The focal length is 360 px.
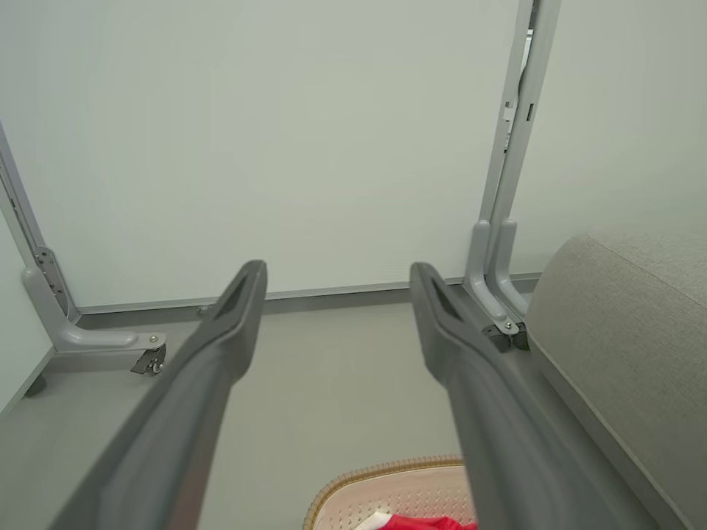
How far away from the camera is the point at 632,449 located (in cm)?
49.7

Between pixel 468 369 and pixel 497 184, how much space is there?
842mm

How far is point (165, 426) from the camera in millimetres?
59

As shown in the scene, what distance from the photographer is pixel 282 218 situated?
0.765m

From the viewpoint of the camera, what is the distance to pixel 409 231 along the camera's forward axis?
845 millimetres

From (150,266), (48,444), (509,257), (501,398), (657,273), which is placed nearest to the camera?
(501,398)

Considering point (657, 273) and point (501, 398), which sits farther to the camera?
point (657, 273)

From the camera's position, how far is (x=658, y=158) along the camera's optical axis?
0.877m

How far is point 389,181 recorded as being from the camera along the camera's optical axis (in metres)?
0.774

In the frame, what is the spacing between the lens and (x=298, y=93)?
0.649 meters

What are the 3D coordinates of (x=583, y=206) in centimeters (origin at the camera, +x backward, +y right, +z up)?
(-90.1, 55.9, 14.3)

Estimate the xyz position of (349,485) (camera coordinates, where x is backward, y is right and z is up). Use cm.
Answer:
(-42.2, -0.4, -25.5)

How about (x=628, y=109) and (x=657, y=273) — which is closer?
(x=657, y=273)

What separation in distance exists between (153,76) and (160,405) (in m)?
0.701

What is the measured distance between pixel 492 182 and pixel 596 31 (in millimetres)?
345

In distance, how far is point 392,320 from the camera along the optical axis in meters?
0.903

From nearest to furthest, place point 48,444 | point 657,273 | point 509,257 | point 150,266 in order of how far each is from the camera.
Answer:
1. point 657,273
2. point 48,444
3. point 150,266
4. point 509,257

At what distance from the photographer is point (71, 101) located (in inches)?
22.45

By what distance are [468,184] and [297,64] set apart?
1.452 ft

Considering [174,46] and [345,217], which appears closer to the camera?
[174,46]

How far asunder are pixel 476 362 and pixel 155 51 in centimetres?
71.7

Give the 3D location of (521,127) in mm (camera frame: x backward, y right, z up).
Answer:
(-774, 355, 292)

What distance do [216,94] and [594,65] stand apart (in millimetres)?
753
